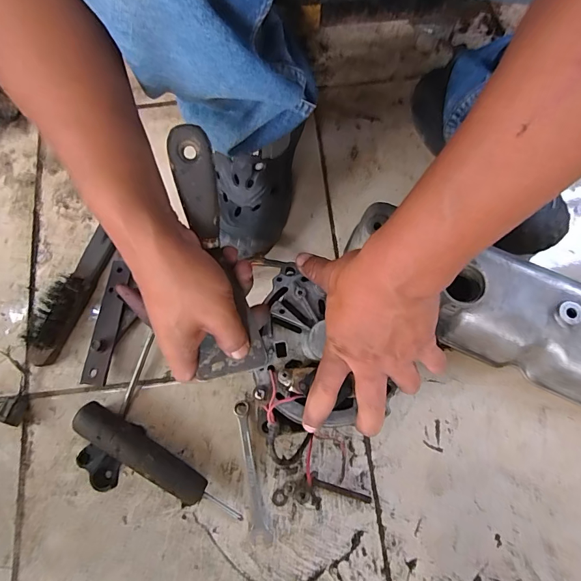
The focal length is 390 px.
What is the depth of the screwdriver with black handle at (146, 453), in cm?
44.4
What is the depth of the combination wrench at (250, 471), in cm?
45.2
